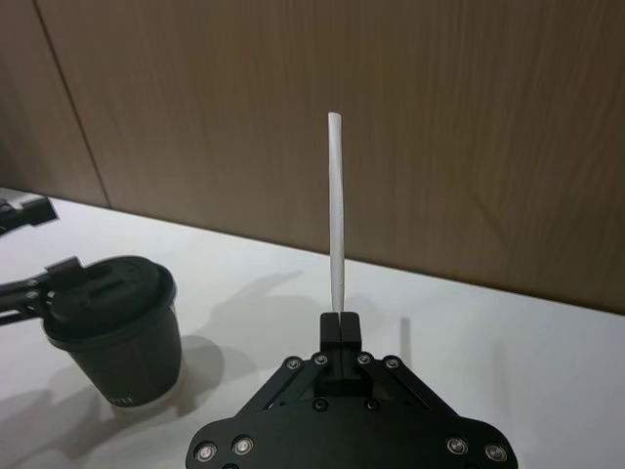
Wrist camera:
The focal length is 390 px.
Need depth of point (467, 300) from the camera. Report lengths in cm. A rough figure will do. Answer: 39
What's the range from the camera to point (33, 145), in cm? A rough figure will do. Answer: 64
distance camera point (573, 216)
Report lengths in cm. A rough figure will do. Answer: 34
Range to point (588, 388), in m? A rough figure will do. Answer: 0.30
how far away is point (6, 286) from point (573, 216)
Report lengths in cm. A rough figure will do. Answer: 43
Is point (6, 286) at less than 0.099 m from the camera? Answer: no
